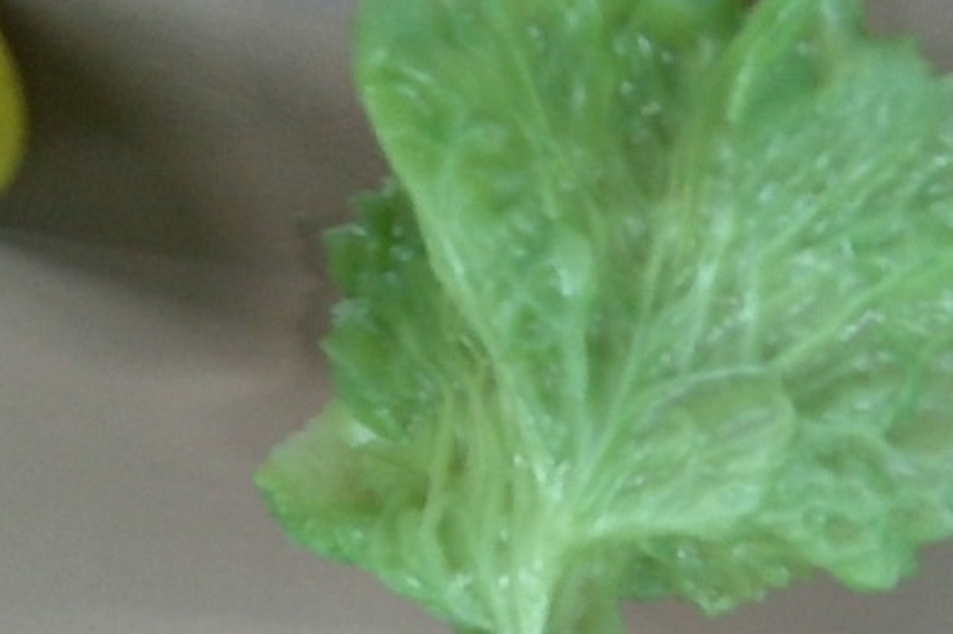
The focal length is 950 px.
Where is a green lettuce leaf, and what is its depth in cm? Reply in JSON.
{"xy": [654, 382], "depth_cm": 14.1}
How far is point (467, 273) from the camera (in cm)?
13.7
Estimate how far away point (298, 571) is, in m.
0.201
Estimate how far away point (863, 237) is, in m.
0.143
